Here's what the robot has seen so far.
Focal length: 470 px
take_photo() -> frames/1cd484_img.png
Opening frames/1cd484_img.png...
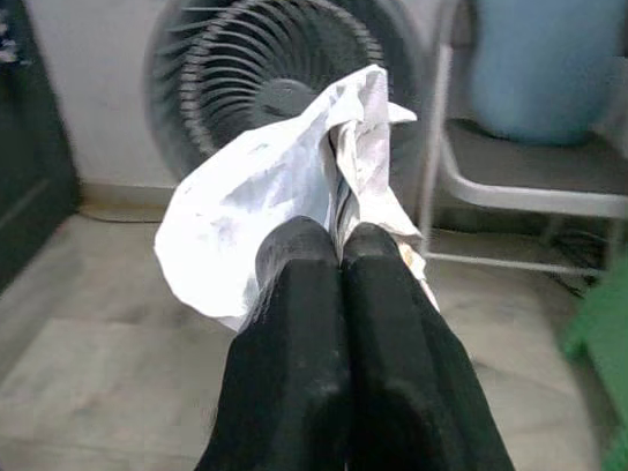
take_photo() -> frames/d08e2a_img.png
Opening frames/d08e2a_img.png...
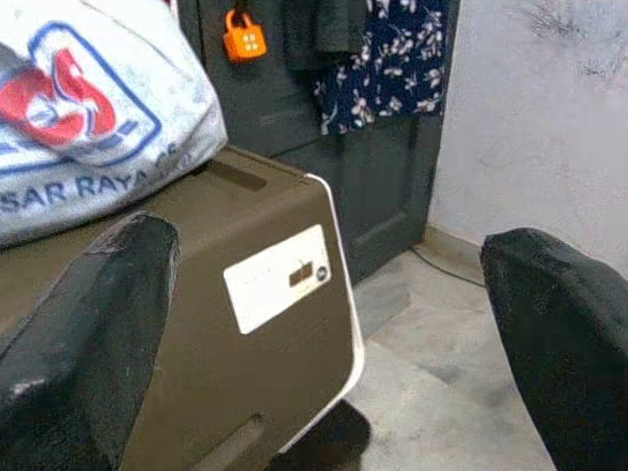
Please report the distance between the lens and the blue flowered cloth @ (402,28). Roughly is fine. 1.01 m
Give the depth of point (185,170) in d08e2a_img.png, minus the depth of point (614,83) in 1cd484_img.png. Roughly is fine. -0.51 m
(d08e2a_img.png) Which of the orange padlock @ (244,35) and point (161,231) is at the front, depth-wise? Point (161,231)
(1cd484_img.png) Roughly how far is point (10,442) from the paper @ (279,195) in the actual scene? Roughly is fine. 0.97 m
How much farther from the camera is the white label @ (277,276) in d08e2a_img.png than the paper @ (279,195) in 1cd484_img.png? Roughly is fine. 0.24 m
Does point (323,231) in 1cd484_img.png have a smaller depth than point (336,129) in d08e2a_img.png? Yes
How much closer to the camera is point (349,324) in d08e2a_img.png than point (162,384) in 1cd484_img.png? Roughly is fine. 0.49 m
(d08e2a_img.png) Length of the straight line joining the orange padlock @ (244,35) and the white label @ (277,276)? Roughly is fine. 0.55 m
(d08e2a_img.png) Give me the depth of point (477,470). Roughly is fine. 0.91 m
